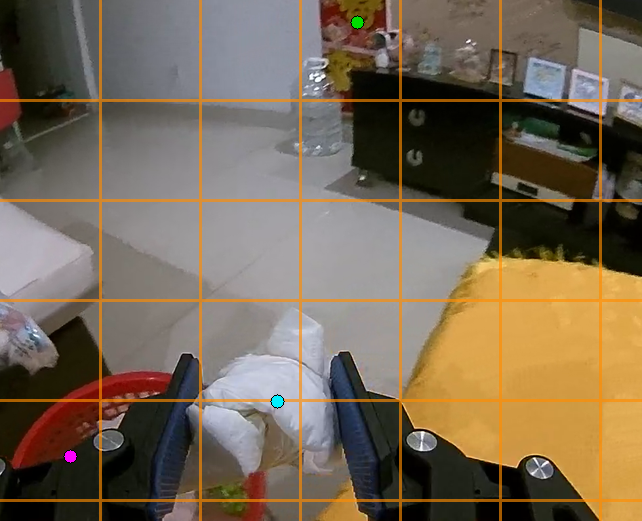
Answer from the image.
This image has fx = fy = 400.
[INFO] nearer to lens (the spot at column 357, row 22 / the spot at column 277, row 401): The spot at column 277, row 401.
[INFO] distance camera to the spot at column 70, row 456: 2.4 inches.
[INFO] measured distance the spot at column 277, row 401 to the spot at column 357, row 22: 71.0 inches.
